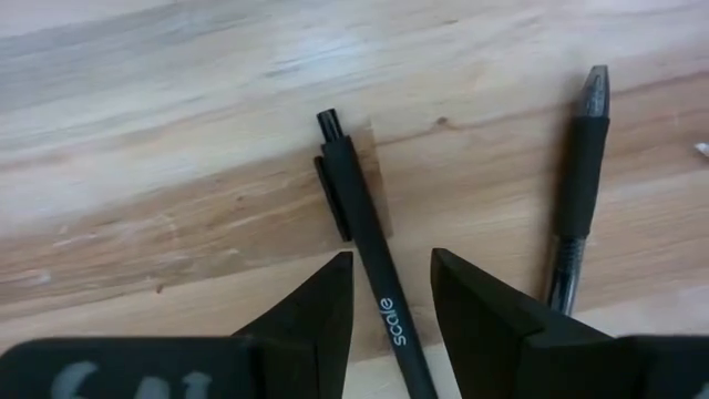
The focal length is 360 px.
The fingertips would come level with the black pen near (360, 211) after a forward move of 1.3 centimetres.
